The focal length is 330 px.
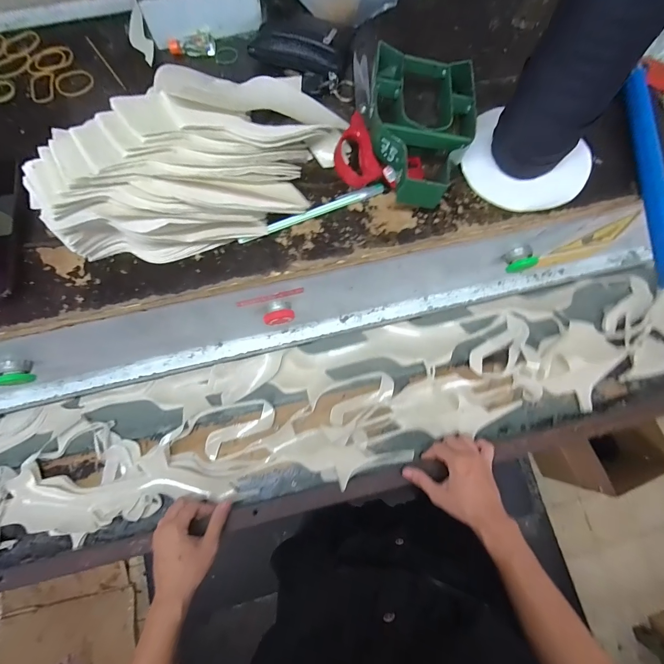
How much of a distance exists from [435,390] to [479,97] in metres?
0.423

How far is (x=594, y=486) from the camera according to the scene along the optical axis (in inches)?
47.79

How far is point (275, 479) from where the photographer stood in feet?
1.846

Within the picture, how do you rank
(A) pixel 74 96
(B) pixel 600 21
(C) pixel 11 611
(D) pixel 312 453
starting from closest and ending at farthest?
1. (B) pixel 600 21
2. (A) pixel 74 96
3. (D) pixel 312 453
4. (C) pixel 11 611

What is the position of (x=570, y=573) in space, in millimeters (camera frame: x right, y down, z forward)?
(1048, 1060, 1463)

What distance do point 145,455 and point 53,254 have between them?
361 millimetres

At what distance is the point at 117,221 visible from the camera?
28.4 centimetres

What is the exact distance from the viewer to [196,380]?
0.583 meters

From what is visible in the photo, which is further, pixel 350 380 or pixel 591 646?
pixel 350 380

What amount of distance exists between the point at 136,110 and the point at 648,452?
5.798ft

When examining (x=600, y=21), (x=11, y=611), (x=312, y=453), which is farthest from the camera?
(x=11, y=611)

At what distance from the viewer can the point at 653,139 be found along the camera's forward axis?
346 millimetres

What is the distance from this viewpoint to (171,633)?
1.357 feet

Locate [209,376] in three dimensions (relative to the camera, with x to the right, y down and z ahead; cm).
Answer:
(-21.4, 7.7, 58.1)

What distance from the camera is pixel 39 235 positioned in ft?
1.163

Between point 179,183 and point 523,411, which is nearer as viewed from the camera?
point 179,183

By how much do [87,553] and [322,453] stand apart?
38.6 cm

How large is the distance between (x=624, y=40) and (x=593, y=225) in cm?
22.6

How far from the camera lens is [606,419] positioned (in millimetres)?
558

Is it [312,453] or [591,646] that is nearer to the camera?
[591,646]

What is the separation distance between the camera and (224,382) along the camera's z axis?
0.568 metres

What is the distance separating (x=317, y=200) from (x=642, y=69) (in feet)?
1.296

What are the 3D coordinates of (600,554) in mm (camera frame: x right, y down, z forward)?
(1165, 966, 1443)
